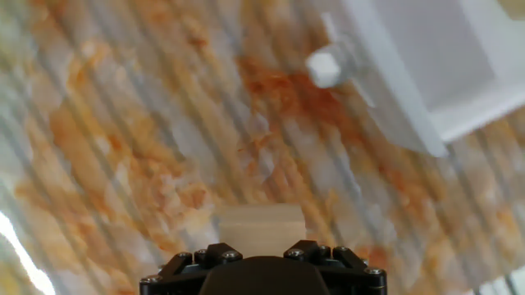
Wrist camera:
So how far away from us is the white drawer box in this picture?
Around 33.2 cm.
